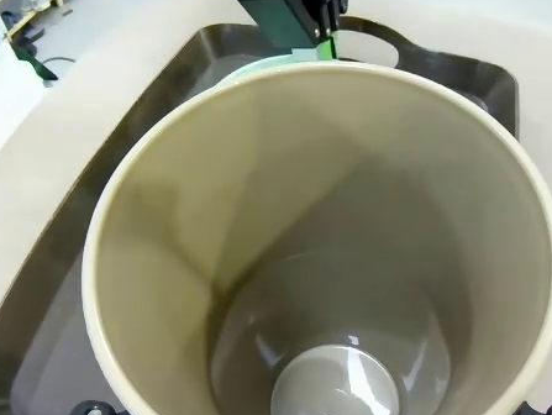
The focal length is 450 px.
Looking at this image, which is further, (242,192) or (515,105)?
(515,105)

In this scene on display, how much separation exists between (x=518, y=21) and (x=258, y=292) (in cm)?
228.4

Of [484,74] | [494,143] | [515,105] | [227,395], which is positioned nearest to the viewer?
[494,143]

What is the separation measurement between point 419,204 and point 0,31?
573mm

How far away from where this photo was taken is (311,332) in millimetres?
165

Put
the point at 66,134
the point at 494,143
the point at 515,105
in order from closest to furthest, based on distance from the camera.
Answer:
the point at 494,143, the point at 515,105, the point at 66,134

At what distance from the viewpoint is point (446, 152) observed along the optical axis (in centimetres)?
10.8

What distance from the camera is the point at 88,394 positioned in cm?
23.3

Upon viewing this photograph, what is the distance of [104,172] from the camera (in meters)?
0.31

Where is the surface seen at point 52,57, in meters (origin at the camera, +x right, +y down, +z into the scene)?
(-1.218, -0.798, 2.120)

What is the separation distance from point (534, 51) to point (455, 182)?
37.2cm

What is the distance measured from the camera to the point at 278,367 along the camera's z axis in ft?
0.54

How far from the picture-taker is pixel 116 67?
435 millimetres

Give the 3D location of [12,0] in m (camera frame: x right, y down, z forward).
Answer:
(-1.749, -1.330, 2.357)

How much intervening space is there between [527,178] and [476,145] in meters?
0.02

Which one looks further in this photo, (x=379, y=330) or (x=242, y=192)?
(x=379, y=330)

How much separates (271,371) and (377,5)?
1.368ft

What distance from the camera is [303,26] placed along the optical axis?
229 millimetres

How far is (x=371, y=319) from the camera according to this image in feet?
0.51

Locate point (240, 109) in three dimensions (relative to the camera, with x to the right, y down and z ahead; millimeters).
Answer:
(-10, -26, 117)

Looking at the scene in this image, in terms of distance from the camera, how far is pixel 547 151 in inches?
11.82

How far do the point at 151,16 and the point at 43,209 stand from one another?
28.1 centimetres

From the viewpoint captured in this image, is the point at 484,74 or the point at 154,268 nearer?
the point at 154,268
